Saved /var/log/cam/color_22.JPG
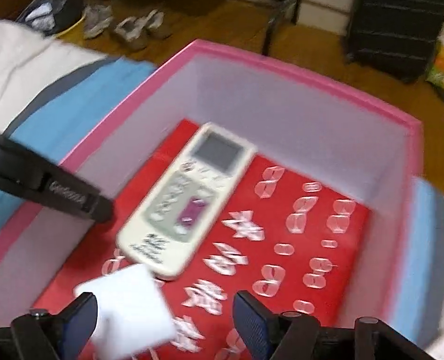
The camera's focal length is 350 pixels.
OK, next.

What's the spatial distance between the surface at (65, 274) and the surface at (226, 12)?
approx. 63.5 inches

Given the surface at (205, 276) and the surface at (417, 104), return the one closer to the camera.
the surface at (205, 276)

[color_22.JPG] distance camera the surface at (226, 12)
approx. 61.6 inches

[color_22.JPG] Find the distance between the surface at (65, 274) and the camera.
approx. 8.9 inches

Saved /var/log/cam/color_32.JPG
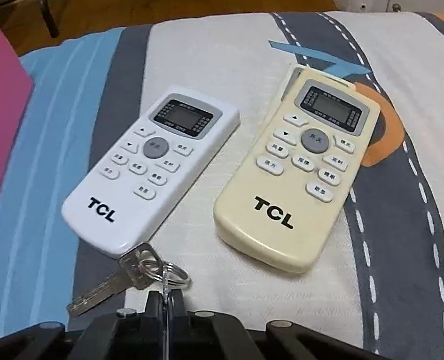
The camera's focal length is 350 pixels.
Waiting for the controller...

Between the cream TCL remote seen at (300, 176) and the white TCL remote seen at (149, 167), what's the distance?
approx. 3.5 inches

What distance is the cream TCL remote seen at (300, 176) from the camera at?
approx. 7.0 inches

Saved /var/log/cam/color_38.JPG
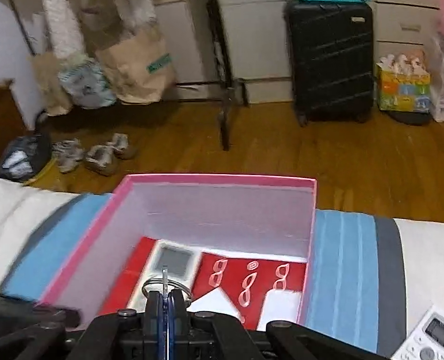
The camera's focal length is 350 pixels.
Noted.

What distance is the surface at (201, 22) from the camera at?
approx. 67.2 inches

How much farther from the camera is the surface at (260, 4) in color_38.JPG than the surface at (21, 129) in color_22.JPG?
42.0 inches

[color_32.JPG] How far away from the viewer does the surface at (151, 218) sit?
approx. 7.4 inches

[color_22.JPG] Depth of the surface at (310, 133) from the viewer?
approx. 13.0 inches

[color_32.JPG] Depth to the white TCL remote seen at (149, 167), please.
approx. 8.1 inches

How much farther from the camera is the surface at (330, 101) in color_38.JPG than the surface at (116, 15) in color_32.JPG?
10.6 inches

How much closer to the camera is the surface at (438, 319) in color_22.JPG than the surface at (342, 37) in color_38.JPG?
40.9 inches

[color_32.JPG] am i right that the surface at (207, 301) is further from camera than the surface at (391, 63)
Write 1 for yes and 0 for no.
0

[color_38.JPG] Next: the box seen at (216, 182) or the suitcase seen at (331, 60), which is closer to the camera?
the box

